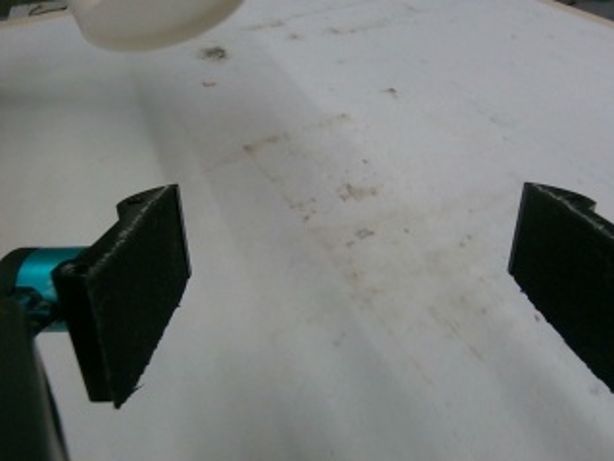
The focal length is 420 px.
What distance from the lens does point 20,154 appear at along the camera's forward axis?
261 millimetres

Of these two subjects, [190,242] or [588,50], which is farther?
[588,50]

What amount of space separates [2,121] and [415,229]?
28.6cm

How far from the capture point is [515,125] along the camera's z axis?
0.266 metres

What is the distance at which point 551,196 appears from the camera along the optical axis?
88 mm

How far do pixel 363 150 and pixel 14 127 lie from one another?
0.235m

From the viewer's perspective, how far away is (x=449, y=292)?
0.179m

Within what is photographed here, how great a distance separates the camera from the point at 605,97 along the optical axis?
0.945ft

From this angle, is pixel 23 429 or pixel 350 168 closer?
pixel 23 429

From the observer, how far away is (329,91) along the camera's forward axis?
30.4 centimetres

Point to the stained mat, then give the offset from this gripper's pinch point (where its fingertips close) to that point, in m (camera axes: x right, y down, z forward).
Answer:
[342, 193], offset (0.008, -0.027, 0.115)

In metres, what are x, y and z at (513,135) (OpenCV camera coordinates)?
(0.130, -0.060, 0.259)

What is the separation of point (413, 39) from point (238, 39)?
15.5 centimetres

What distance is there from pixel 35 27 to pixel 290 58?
26.6 centimetres

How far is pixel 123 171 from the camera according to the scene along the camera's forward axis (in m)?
0.246

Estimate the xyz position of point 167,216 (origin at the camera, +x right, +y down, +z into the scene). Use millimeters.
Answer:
(-32, -3, 97)

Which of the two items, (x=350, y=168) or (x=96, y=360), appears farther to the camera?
(x=350, y=168)

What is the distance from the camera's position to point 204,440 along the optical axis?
142 millimetres
